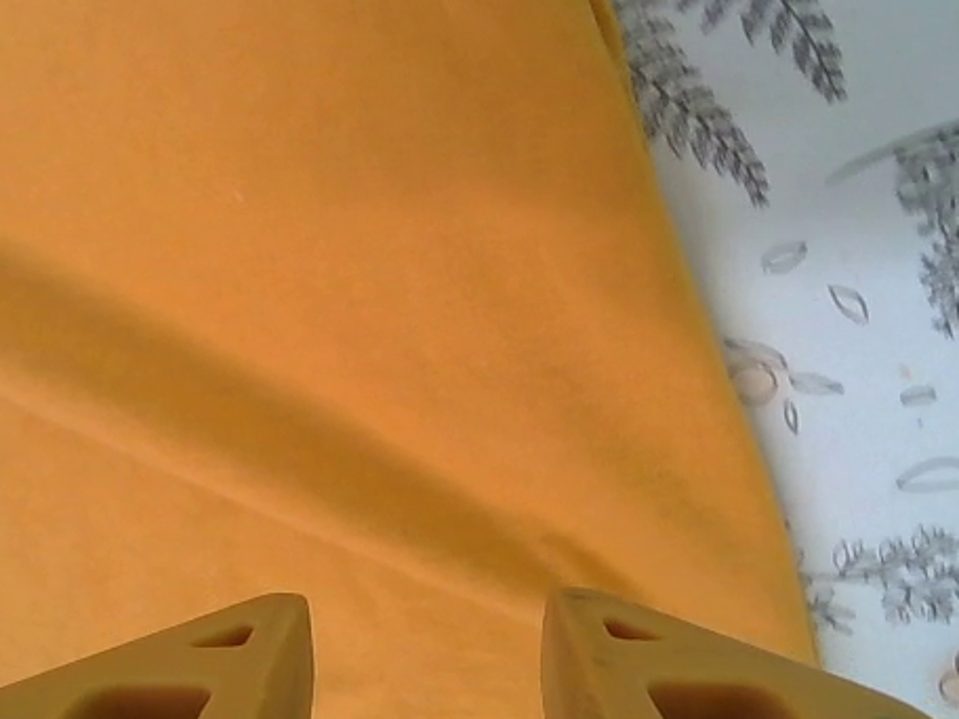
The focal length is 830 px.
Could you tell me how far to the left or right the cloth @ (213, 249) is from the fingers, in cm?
To be in line with the cloth @ (213, 249), the fingertips should slide 4.2 cm to the left.
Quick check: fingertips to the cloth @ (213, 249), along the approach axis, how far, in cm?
The forward distance from the fingertips along the gripper's pointing direction to the cloth @ (213, 249) is 8.6 cm.
